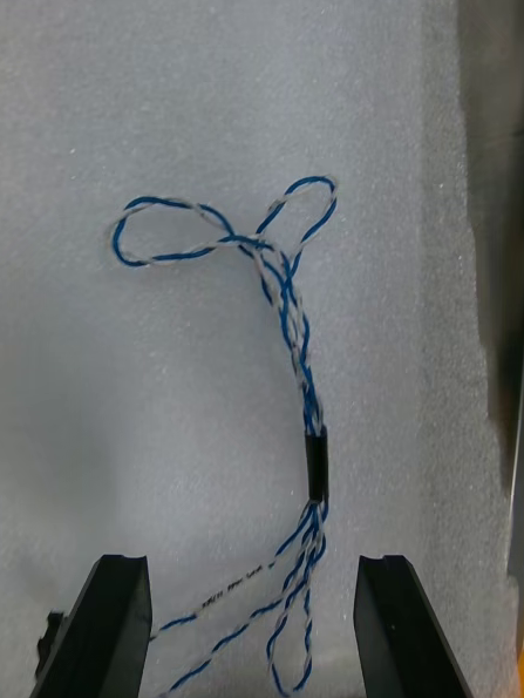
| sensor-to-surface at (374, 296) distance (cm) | 12.1 |
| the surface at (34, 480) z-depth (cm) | 10.7 |
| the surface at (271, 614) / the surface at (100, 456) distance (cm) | 7.4 |
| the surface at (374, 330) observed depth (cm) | 12.3 |
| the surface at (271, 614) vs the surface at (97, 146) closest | surface at (97, 146) |
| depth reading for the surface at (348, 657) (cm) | 15.0 |
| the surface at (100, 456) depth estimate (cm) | 11.0 |
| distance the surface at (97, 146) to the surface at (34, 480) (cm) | 7.6 |
